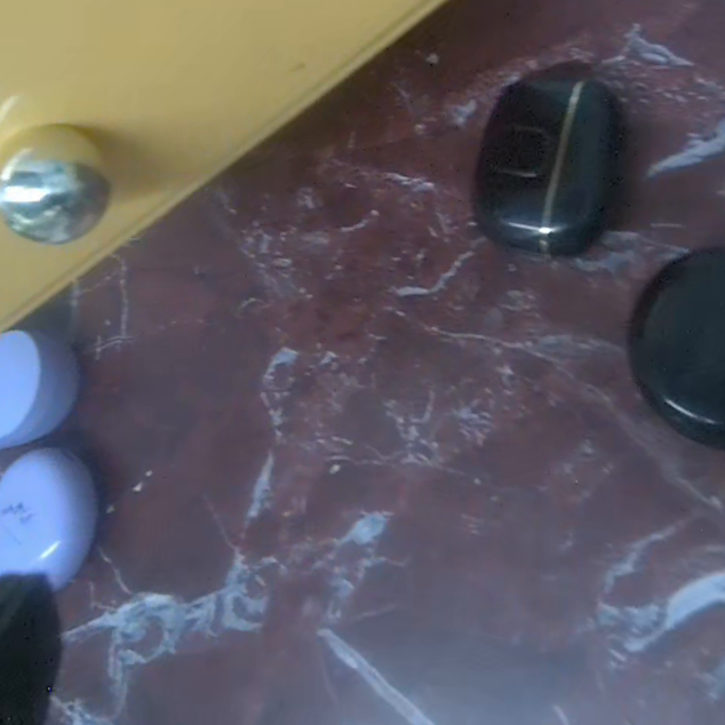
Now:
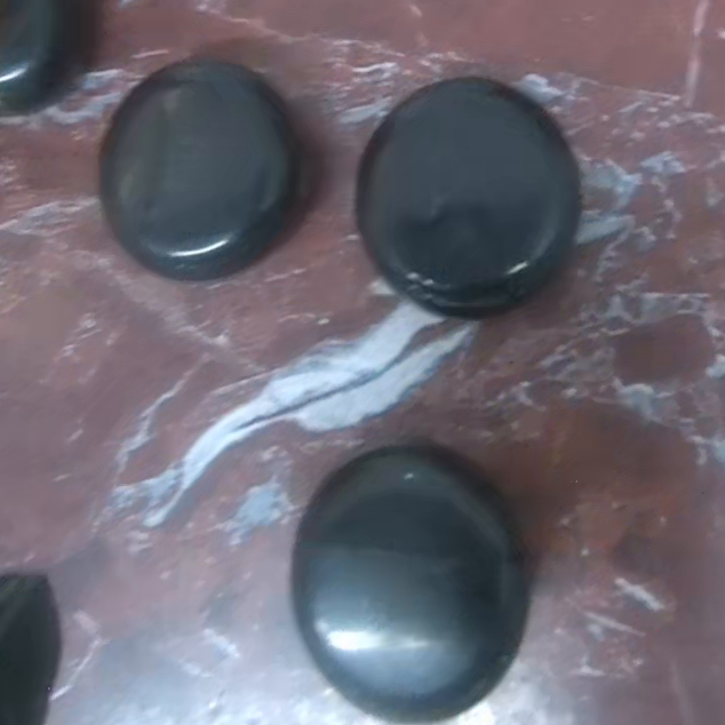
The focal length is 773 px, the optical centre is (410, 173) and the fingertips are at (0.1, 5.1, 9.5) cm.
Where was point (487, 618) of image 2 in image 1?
out of view
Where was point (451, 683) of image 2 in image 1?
out of view
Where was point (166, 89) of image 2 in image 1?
[699, 269]
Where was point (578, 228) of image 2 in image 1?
out of view
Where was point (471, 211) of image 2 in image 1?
out of view
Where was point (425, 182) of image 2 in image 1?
out of view
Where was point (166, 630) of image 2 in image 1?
out of view
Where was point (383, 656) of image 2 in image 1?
out of view
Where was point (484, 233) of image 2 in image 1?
out of view
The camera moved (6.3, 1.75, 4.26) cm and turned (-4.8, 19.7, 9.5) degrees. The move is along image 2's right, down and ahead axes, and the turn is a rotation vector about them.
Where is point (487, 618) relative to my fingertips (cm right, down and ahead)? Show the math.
Same point in image 1: out of view, so can't triangulate
Depth by eye ≈ 14.8 cm
Right of the camera ≈ 1.5 cm
Down from the camera ≈ 8.0 cm
From the fingertips = (right, down, depth) − fingertips = (1.5, 8.0, 14.8) − (0.1, 5.1, 9.5) = (1.4, 2.9, 5.3) cm
If I closed now, would that point be between the fingertips? no
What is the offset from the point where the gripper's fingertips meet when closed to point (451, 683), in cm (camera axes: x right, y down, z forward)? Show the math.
Same point in image 1: out of view, so can't triangulate
Depth by eye ≈ 14.8 cm
Right of the camera ≈ 0.8 cm
Down from the camera ≈ 9.1 cm
From the fingertips = (right, down, depth) − fingertips = (0.8, 9.1, 14.8) − (0.1, 5.1, 9.5) = (0.7, 4.0, 5.3) cm
If I closed now, would that point be between the fingertips? no
